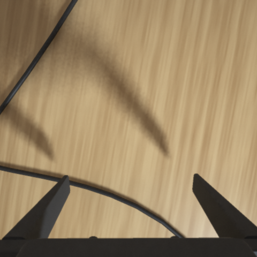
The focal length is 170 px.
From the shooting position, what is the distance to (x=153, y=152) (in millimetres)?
154

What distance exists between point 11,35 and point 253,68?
217 millimetres

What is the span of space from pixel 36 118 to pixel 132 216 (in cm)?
12.4

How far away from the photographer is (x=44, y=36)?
0.494ft

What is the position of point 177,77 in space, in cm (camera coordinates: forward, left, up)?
(15.3, -4.3, 4.6)

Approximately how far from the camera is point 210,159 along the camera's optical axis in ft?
0.509

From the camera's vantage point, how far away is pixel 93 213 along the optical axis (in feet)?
0.507

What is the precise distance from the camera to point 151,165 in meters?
0.154

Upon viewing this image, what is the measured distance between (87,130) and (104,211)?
0.075 metres

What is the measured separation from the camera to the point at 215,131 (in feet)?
0.507

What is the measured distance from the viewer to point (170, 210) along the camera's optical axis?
155 mm

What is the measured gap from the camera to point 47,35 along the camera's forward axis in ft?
0.494

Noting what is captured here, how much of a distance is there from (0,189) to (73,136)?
0.083 meters

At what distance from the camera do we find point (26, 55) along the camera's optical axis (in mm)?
151

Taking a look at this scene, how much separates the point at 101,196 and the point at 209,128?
11.5 centimetres

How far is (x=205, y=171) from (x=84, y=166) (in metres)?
0.109

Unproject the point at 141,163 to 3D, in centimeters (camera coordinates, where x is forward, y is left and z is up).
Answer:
(15.4, -1.1, -3.2)

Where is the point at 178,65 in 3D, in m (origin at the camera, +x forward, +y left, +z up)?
(0.153, -0.045, 0.056)
